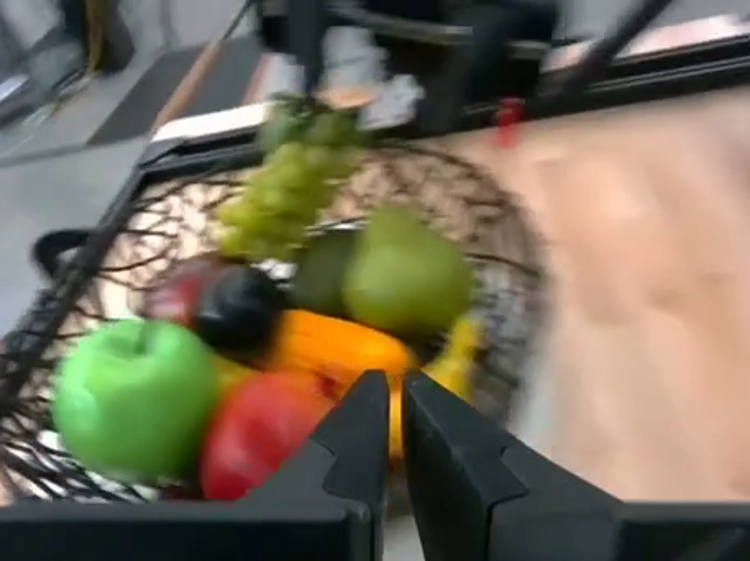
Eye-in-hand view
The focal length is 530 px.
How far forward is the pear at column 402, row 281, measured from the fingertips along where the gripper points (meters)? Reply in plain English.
0.189 meters forward.
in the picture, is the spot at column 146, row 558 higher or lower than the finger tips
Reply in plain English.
The spot at column 146, row 558 is lower in the picture.
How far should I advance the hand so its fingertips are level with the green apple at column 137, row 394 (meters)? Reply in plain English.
0.113 meters from the fingertips.
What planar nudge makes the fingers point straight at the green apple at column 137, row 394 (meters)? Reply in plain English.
Roughly 0.105 meters to the left and 0.066 meters down.
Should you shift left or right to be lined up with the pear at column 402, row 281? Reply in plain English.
Right, that's it.
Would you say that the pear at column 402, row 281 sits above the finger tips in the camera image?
Yes.
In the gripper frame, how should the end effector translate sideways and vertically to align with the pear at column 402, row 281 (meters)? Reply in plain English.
To line the gripper up with the pear at column 402, row 281 in its own frame, it should move 0.021 meters to the right and 0.037 meters down.
